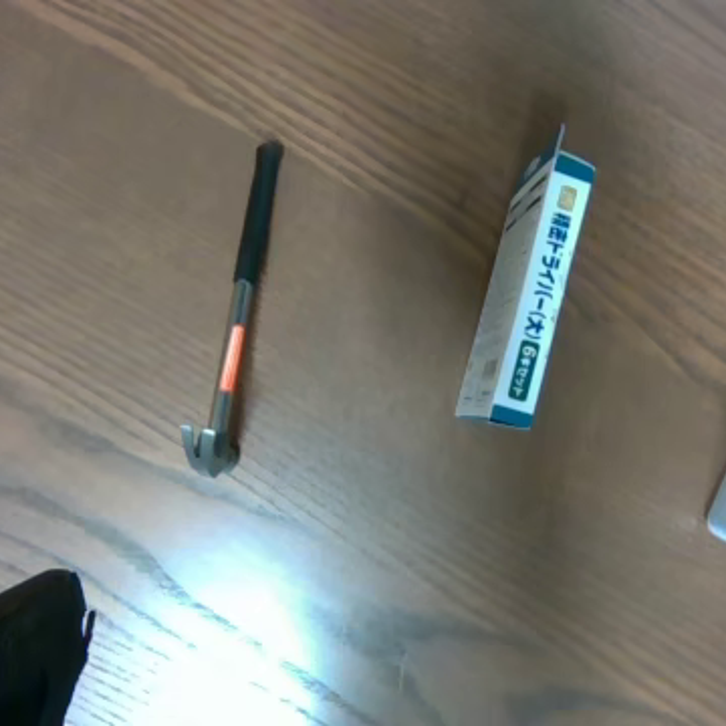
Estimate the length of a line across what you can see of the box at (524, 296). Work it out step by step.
True size ≈ 13.4 cm
Edge pixels: (491, 423), (562, 152)
Size in the image = √((562 − 491)² + (423 − 152)²) = 280 px
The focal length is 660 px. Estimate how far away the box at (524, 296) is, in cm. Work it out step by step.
Distance from the camera = focal length × true size ÷ size in the image = 660 × 13.4 ÷ 280 = 31.6 cm
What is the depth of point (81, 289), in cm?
36.2
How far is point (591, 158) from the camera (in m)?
0.40
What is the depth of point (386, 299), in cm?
37.9
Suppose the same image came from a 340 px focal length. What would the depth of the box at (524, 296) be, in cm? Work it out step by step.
Distance from the camera = focal length × true size ÷ size in the image = 340 × 13.4 ÷ 280 = 16.3 cm
